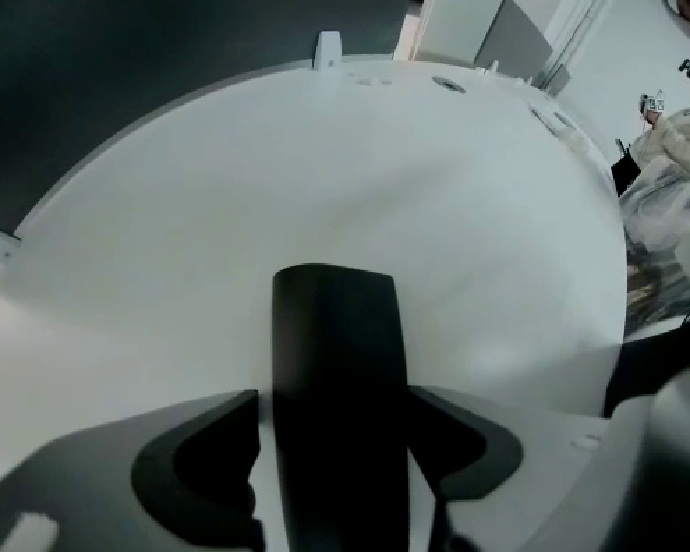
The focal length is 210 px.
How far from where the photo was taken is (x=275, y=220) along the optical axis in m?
0.13

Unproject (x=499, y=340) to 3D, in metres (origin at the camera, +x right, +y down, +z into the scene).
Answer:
(0.109, 0.044, 0.124)

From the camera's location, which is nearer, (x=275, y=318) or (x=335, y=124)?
(x=275, y=318)

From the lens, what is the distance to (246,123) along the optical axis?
0.17 m

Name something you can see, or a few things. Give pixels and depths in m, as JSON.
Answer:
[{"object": "white table", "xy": [243, 215], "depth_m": 0.130}]

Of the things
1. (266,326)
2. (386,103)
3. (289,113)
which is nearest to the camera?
(266,326)

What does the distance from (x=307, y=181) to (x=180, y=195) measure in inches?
3.84

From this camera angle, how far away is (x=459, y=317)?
126 millimetres

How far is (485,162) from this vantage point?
0.661 feet

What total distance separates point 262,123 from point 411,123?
0.513ft

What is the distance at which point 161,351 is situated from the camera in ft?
0.30

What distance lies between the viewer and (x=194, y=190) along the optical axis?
0.13 metres

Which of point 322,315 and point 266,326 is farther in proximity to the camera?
point 266,326

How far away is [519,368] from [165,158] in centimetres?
33.9

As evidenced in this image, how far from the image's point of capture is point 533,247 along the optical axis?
165mm

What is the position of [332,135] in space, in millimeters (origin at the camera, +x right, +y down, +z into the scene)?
(-11, -127, 173)

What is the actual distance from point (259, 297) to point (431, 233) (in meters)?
0.12

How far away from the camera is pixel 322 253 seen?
12.8 cm
